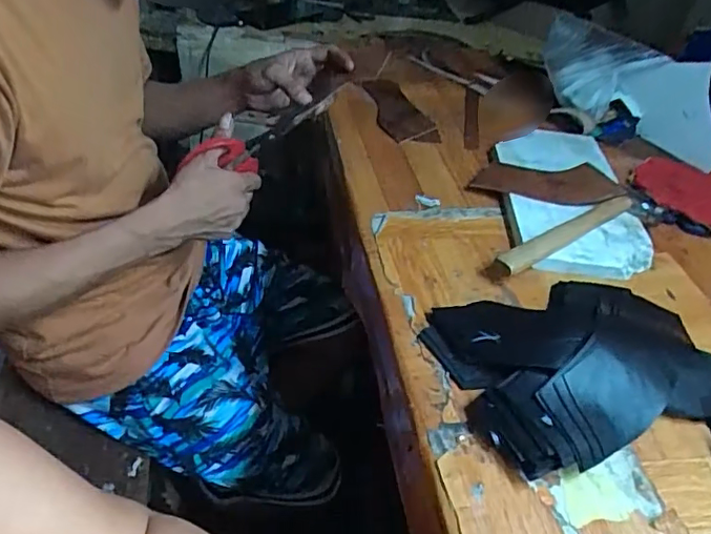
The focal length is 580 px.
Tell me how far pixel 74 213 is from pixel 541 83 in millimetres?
876

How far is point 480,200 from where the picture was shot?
72.1 centimetres

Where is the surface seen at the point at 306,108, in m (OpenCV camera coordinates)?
(-0.059, -0.189, 0.698)

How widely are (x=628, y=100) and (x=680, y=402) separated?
574 mm

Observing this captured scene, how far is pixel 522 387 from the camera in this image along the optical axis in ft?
1.56

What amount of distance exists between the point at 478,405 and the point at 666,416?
0.533 ft

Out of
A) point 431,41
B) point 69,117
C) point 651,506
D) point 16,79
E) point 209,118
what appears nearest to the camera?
point 651,506

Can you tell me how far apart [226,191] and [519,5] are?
922 mm

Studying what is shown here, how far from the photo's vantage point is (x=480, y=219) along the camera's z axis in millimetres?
696

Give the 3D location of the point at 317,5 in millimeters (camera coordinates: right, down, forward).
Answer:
(-86, -589, 1318)

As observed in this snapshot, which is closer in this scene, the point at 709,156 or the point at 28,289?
the point at 28,289

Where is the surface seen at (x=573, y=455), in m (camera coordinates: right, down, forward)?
(0.161, 0.139, 0.439)

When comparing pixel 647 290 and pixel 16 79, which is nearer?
pixel 16 79

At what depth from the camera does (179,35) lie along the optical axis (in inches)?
42.24

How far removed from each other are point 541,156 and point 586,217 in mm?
151

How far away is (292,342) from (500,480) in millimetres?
508

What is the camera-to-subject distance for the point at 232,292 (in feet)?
2.88

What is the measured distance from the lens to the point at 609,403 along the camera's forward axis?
1.552 ft

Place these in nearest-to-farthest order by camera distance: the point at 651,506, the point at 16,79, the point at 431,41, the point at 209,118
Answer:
the point at 651,506 → the point at 16,79 → the point at 209,118 → the point at 431,41

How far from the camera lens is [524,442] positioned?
445 mm

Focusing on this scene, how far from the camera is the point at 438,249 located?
2.100 ft

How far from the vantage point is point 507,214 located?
0.71m

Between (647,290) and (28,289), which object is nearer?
(28,289)
